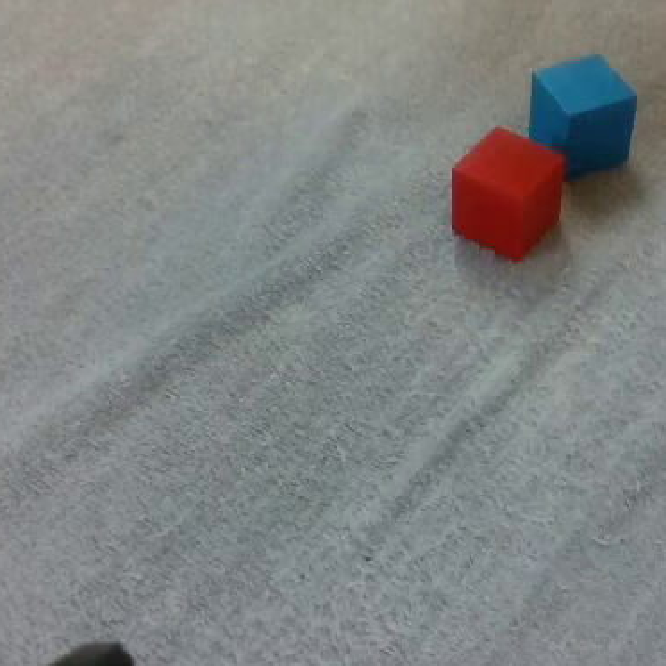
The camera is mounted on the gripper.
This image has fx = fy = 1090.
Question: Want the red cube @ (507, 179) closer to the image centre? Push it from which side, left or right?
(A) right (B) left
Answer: A

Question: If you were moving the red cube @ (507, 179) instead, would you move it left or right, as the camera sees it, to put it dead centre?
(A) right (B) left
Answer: B

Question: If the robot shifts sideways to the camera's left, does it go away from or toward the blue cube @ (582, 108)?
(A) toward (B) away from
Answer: B

